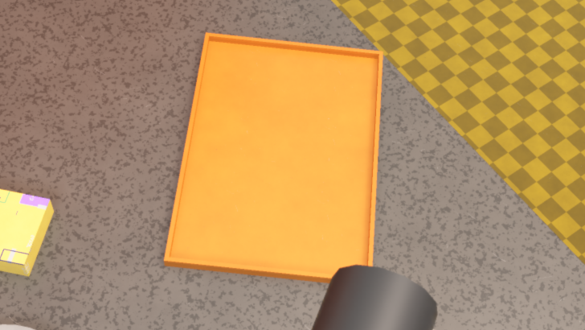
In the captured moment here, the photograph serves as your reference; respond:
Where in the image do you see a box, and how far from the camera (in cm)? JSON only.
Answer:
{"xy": [5, 231], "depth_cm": 92.8}

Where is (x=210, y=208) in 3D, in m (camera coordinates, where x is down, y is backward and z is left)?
(0.046, -0.982, 0.087)

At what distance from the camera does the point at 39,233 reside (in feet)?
3.083

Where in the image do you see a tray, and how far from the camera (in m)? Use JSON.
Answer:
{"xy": [279, 160], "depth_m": 1.019}

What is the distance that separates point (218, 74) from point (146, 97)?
3.46 inches

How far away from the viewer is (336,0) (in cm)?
238.7

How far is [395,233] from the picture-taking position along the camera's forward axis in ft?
3.220

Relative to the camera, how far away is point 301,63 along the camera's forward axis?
3.586ft

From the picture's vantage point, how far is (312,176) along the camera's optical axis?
1010mm

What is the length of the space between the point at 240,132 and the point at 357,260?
0.656 ft

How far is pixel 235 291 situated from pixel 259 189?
12.1 cm

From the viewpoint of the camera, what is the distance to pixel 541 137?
7.186 ft

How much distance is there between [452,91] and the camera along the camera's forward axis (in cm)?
224.9

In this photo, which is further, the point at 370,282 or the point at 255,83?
the point at 255,83

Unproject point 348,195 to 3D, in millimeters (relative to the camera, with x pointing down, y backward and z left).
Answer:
(33, -999, -60)

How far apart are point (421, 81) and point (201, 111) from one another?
4.230 ft

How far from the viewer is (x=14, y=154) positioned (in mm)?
1009

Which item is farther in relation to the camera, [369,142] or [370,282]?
[369,142]
